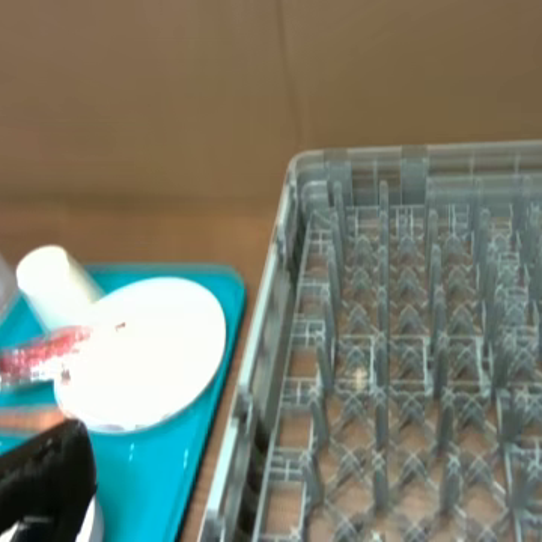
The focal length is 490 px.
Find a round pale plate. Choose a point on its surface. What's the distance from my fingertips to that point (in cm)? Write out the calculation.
Where the fingertips would meet: at (322, 448), depth ≈ 9.5 cm
Round pale plate: at (142, 377), depth ≈ 51.3 cm
Ahead = object depth − fingertip depth = 51.3 − 9.5 = 41.8 cm
Right of the fingertips ≈ -19.1 cm
Down from the fingertips ≈ 7.9 cm
Straight-line distance = √(ahead² + right² + down²) = √(41.8² + (-19.1)² + 7.9²) = 46.6 cm
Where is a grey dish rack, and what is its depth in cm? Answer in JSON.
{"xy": [524, 286], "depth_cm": 54.2}
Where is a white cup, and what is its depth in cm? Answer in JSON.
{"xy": [59, 288], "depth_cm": 54.4}
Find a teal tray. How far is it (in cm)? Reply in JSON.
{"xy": [149, 459], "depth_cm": 45.8}
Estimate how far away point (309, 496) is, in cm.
40.4
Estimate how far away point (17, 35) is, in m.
0.578
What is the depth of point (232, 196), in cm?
71.5
